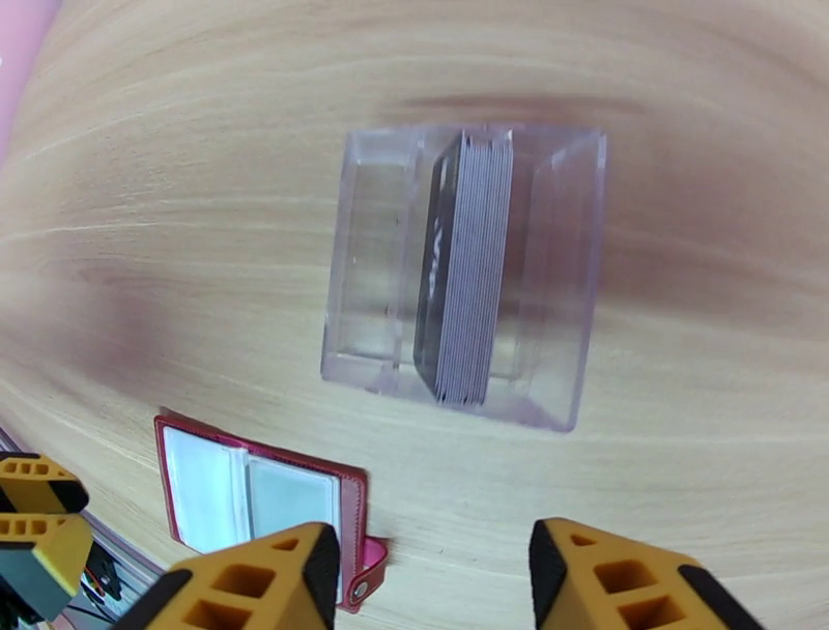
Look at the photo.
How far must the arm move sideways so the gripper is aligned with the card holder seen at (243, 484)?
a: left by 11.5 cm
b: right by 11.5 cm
a
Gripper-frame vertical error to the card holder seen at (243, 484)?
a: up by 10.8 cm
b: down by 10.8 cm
b
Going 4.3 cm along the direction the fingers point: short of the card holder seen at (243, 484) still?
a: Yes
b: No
a
